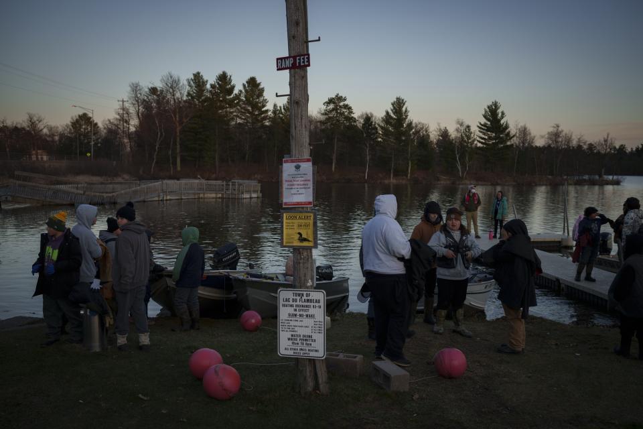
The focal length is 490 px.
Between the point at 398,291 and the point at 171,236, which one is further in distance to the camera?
the point at 171,236

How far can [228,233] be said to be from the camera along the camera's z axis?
26.9 metres

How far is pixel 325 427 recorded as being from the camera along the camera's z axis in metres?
4.90

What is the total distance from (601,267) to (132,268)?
1631cm

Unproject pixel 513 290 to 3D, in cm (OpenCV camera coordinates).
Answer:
(278, 110, 706)

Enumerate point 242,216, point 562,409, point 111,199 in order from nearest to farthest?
1. point 562,409
2. point 242,216
3. point 111,199

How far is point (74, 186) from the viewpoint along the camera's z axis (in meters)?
44.2

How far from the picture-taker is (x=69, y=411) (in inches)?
204

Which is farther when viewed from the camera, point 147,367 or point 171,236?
point 171,236

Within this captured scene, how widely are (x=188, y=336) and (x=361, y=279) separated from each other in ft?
30.2

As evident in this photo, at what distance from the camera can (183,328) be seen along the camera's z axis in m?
9.38

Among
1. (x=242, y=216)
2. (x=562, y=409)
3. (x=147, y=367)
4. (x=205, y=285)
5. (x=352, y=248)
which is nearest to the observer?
(x=562, y=409)

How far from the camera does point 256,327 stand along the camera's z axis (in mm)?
9539

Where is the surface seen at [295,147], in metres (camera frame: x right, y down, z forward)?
(-0.30, -0.77, 5.55)

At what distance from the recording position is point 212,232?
2708 centimetres

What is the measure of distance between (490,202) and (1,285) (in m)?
46.6

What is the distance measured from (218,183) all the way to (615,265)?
3945 cm

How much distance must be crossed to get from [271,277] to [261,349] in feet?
13.2

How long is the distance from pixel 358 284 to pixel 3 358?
36.6 feet

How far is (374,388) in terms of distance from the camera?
586 cm

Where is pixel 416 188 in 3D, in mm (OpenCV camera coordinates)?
(14866, -4121, 76062)

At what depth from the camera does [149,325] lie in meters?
10.0
